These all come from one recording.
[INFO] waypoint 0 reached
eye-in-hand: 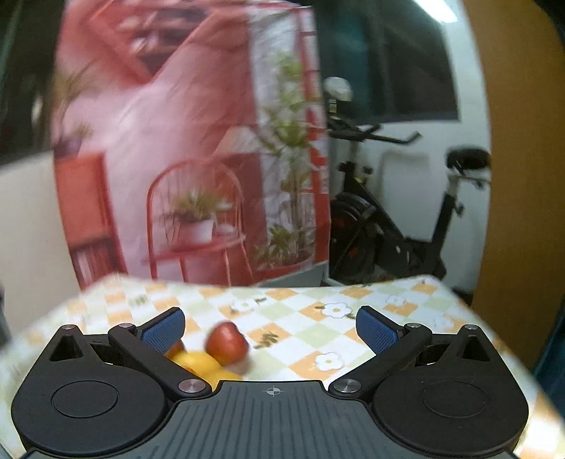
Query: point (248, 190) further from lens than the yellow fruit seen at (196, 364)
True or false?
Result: True.
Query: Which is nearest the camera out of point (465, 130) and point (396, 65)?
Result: point (465, 130)
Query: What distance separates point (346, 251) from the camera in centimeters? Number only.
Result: 145.6
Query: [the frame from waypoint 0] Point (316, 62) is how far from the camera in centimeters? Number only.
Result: 114.0
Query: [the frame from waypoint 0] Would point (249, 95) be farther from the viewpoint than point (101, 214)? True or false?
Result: True.
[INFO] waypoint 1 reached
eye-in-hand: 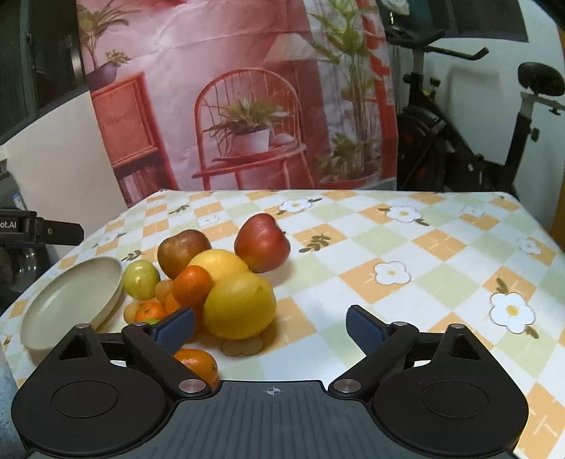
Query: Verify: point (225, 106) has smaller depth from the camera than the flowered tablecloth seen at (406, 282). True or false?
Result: False.
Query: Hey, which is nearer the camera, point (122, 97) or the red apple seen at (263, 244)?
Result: red apple seen at (263, 244)
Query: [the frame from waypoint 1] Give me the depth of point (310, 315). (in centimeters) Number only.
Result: 23.3
